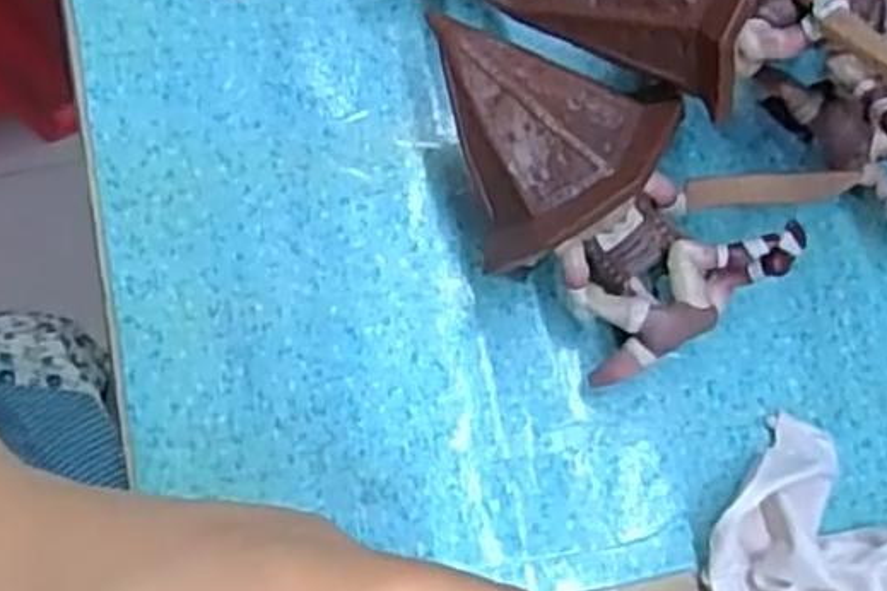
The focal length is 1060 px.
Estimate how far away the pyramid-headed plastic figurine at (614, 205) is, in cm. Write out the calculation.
Opposite edges: (432, 13), (714, 329)
Real size ~ 11.3 cm
Size in the image = sqrt((714 - 432)**2 + (329 - 13)**2) = 424 px
Depth = focal length * real size / size in the image = 1060 * 11.3 / 424 = 28.2 cm
